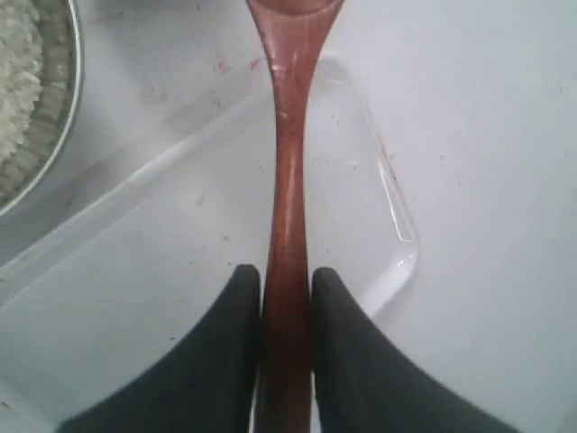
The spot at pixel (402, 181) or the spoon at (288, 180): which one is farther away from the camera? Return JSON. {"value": "spot at pixel (402, 181)"}
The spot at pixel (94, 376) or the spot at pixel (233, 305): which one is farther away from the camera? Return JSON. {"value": "spot at pixel (94, 376)"}
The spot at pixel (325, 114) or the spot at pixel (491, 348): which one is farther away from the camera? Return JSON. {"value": "spot at pixel (491, 348)"}
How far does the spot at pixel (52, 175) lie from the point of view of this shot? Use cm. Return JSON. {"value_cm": 21.4}
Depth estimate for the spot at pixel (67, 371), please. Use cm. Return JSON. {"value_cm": 22.8}
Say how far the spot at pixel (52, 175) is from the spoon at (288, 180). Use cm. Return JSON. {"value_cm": 15.5}
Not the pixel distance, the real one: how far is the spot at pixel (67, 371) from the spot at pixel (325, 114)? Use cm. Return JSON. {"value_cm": 21.2}
